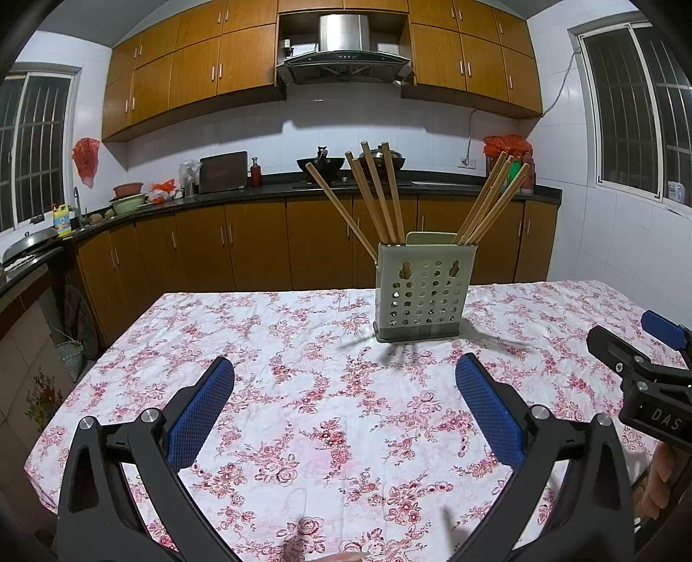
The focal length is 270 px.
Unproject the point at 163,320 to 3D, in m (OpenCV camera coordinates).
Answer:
(-0.343, 0.075, 0.416)

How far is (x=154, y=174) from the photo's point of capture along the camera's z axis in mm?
1810

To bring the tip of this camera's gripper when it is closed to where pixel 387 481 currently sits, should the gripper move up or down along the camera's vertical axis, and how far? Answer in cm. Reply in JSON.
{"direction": "down", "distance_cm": 13.8}

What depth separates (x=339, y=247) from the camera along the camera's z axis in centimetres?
157.1

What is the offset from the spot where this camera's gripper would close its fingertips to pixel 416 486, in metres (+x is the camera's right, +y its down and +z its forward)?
(0.061, 0.141, 0.041)

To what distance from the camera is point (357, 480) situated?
18.2 centimetres

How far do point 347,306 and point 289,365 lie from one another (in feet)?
0.577

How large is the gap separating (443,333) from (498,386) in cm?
31.7

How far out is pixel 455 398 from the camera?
26.4cm

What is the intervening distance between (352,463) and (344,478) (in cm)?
1.8

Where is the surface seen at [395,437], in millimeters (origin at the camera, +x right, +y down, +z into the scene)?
(49, 153, 225)

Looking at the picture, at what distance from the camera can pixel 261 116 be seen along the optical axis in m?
1.726

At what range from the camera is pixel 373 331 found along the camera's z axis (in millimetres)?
404

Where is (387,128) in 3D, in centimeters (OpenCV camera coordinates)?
(32.4, -117.8, 180.4)

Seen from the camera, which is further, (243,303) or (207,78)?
(207,78)

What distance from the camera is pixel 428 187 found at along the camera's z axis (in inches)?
58.81

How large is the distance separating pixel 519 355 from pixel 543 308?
0.670 feet

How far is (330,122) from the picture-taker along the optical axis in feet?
5.833

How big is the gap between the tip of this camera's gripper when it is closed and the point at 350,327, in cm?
28.7

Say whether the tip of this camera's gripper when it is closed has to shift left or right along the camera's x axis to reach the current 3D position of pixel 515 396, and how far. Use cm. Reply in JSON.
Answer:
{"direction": "right", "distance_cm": 6.0}

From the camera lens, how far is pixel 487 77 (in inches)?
51.30

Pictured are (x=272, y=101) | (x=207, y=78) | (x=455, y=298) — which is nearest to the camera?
(x=455, y=298)

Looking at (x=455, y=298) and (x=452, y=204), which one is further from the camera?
(x=452, y=204)

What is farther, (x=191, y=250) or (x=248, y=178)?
(x=248, y=178)

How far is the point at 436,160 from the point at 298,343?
6.634ft

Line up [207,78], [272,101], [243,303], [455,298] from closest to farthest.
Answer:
[455,298] < [243,303] < [207,78] < [272,101]

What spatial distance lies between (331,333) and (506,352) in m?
0.265
